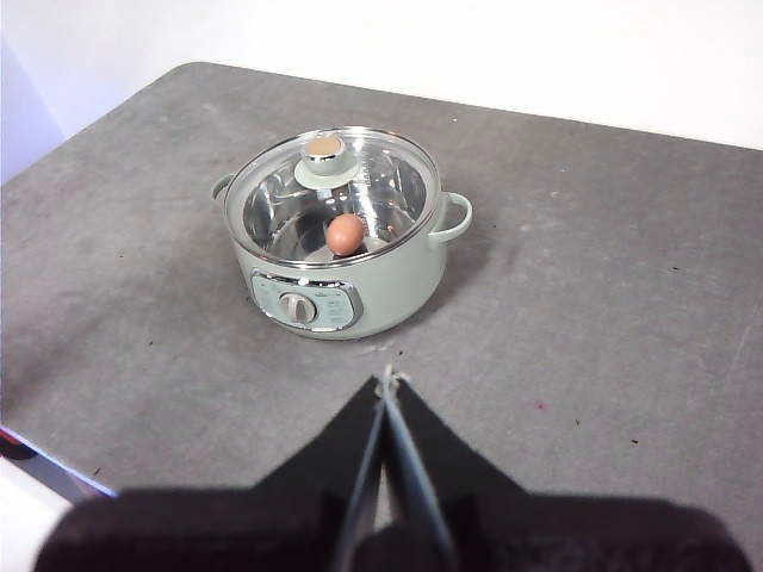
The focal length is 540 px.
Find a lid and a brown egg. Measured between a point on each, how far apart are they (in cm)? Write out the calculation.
Lid: at (327, 173), depth ≈ 56.1 cm
Brown egg: at (346, 231), depth ≈ 62.9 cm
Gap across the image ≈ 5.6 cm
Depth gap = 62.9 - 56.1 = 6.8 cm
Distance = √(gap across the image² + depth gap²) = √(5.6² + 6.8²) = 8.8 cm
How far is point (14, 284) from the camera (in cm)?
73.0
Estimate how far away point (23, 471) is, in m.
0.554
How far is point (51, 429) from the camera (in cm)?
57.2
